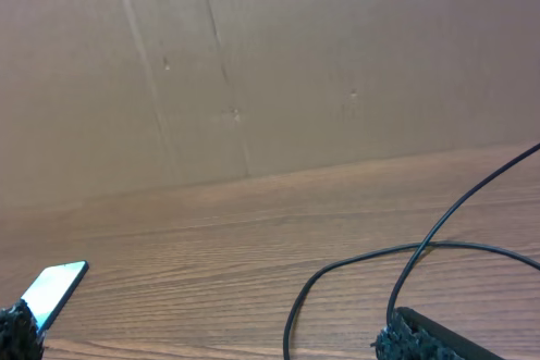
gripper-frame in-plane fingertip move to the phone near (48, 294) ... left by 22.8 centimeters, down by 24.4 centimeters
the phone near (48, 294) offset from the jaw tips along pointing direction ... 29.7 centimeters
